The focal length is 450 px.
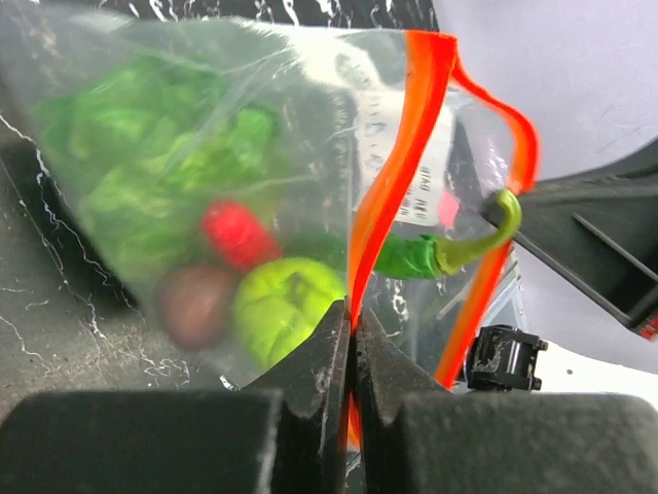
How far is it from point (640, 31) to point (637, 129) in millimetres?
122

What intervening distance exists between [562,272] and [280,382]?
160 millimetres

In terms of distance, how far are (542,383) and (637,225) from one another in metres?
0.353

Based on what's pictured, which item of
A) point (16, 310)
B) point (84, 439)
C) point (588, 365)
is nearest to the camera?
point (84, 439)

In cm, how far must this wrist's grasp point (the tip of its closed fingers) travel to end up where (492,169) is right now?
8.9

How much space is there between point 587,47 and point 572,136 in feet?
0.395

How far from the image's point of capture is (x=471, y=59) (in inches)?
27.17

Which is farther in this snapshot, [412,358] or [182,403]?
[412,358]

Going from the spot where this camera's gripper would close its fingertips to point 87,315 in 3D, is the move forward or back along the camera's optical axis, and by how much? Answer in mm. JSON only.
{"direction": "forward", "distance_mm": 182}

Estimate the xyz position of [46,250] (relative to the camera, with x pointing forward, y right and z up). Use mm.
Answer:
(316, -193, -3)

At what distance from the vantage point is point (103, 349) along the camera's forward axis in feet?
1.106

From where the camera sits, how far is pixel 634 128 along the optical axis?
0.575 m

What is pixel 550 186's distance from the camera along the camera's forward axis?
0.616 feet

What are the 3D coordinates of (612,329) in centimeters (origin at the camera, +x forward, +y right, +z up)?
(72.2, 48.4, -14.1)

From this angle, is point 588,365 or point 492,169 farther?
point 588,365

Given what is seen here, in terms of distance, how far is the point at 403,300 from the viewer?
0.578 m

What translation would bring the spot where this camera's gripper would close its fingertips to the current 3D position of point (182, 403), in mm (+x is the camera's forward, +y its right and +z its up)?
(-115, -19, 8)

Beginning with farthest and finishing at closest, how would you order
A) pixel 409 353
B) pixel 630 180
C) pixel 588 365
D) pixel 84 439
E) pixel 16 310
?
pixel 409 353
pixel 588 365
pixel 16 310
pixel 630 180
pixel 84 439

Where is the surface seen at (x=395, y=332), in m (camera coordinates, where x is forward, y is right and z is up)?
(0.565, 0.086, -0.110)

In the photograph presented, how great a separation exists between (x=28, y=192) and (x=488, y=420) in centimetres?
35.4

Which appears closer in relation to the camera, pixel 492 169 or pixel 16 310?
pixel 492 169

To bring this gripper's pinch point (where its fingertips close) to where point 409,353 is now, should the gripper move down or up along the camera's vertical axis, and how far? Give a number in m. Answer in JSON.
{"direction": "down", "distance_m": 0.122}

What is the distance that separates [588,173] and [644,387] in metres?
0.375

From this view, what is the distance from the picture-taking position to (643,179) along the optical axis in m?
0.182

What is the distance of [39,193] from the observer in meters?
0.314

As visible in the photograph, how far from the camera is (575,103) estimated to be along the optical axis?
0.614 meters

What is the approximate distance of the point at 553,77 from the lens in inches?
24.40
